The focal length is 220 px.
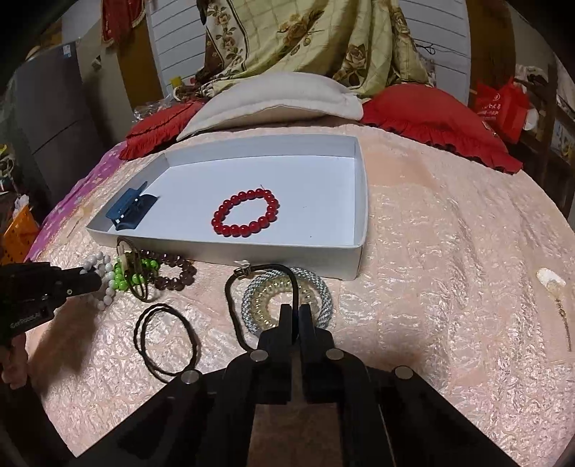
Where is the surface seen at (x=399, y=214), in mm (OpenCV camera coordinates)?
(107, -39, 193)

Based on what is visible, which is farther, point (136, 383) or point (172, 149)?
point (172, 149)

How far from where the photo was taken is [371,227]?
18.6 centimetres

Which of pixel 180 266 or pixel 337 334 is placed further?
pixel 180 266

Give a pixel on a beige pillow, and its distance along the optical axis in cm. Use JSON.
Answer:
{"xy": [274, 97], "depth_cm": 36.9}

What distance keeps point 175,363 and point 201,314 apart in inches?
1.62

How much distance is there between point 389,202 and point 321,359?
0.607ft

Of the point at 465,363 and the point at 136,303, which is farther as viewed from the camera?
the point at 136,303

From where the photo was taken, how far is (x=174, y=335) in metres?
0.14

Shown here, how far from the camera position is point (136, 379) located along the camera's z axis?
0.375ft

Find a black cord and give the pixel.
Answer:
[230, 298]

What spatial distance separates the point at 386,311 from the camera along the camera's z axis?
133 millimetres

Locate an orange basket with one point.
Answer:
(14, 229)

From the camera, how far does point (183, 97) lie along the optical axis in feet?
2.53

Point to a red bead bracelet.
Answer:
[235,229]

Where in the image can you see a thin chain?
(550, 280)

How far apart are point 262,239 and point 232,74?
105.4 centimetres

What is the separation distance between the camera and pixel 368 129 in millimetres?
340

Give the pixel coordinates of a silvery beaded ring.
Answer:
(319, 288)

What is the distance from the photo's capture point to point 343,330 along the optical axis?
130 mm

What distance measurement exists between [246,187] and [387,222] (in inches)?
6.44

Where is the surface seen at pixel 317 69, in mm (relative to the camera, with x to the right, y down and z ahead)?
(112, -751, 656)

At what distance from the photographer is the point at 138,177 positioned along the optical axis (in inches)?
11.65
